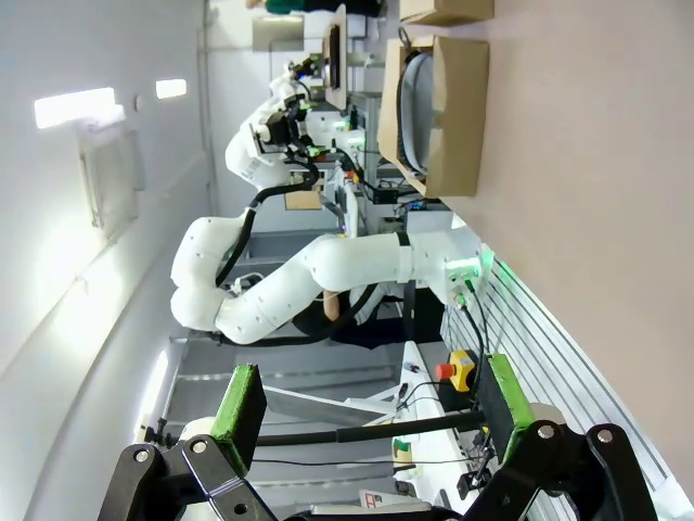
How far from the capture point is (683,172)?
8.33 inches

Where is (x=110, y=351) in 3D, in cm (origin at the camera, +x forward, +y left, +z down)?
(238.2, 166.2, 57.9)

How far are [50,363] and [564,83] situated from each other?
237.8cm

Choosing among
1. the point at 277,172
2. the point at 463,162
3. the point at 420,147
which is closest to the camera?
the point at 463,162

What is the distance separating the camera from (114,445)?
7.173 ft

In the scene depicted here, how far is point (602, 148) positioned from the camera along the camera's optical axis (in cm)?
30.3

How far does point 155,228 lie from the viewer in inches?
131.97

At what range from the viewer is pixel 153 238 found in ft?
10.862

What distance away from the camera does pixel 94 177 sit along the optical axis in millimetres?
2248

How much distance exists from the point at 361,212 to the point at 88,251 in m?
1.839

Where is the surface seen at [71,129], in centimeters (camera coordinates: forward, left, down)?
(192.3, 171.7, -86.0)

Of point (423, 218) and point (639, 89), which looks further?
point (423, 218)

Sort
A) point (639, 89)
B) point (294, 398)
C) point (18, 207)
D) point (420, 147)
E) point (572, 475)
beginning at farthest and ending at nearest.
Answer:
point (18, 207), point (294, 398), point (420, 147), point (639, 89), point (572, 475)

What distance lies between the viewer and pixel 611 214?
0.304 metres

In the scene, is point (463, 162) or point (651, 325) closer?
point (651, 325)

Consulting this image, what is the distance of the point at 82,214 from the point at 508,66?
253.8cm

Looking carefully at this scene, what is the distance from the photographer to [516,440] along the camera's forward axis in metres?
0.095

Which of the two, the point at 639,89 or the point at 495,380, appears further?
the point at 639,89

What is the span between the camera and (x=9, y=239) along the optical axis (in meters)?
1.409

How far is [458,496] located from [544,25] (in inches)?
35.28

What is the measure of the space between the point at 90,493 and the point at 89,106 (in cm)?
248.9

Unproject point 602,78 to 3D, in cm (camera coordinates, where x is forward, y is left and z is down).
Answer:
(28.2, -23.6, -17.6)

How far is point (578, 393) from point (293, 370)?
3362mm
